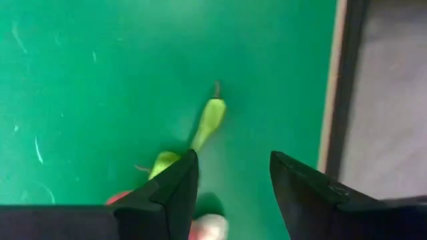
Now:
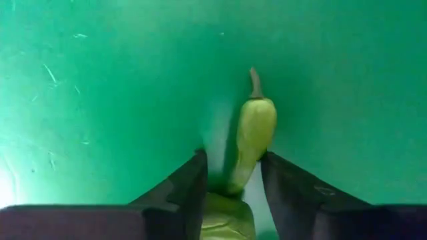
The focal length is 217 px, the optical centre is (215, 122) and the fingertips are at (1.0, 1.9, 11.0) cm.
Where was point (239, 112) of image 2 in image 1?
[201, 109]
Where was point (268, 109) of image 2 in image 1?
[222, 105]
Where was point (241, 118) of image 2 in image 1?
[204, 110]
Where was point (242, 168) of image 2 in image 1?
[199, 138]
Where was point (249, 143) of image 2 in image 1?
[207, 124]
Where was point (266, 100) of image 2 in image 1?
[221, 100]
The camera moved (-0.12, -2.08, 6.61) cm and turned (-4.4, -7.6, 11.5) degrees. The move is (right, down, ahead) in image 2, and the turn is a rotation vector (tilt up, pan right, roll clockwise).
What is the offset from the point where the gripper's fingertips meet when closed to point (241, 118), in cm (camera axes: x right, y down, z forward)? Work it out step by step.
Same point in image 1: (204, 110)
Lens distortion: small
Corrected for the turn = (204, 110) rotated by (4.4, 7.6, -11.5) degrees = (229, 93)
Disparity in y = 93 - 118 = -25 px
Pixels from centre = 93 - 122 = -29 px
Depth = (focal length * move down - pixels from centre * move ahead) / disparity = (217 * (-2.08) - (-29) * 6.61) / (-25) = (-451.36 - (-191.69)) / (-25) = -259.67 / (-25) = 10.4 cm
Right of the camera = (x - centre x) * depth / focal length = (241 - 215) * 10.4 / 217 = 1.2 cm
Down from the camera = (y - centre y) * depth / focal length = (118 - 122) * 10.4 / 217 = -0.2 cm
Offset = (right, down, depth) - fingertips = (1.2, -0.2, 10.4) - (1.0, 1.9, 11.0) = (0.2, -2.1, -0.6) cm
Between the fingers? no
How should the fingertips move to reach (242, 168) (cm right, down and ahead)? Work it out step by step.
Same point in image 1: (199, 138)
Lens distortion: small
Corrected for the turn = (199, 138) rotated by (4.4, 7.6, -11.5) degrees = (229, 121)
Disparity in y = 121 - 168 = -47 px
Pixels from centre = 121 - 122 = -1 px
Depth = (focal length * move down - pixels from centre * move ahead) / disparity = (217 * (-2.08) - (-1) * 6.61) / (-47) = (-451.36 - (-6.61)) / (-47) = -444.75 / (-47) = 9.5 cm
Right of the camera = (x - centre x) * depth / focal length = (242 - 215) * 9.5 / 217 = 1.2 cm
Down from the camera = (y - centre y) * depth / focal length = (168 - 122) * 9.5 / 217 = 2.0 cm
Offset = (right, down, depth) - fingertips = (1.2, 2.0, 9.5) - (1.0, 1.9, 11.0) = (0.2, 0.1, -1.5) cm
Between the fingers? yes
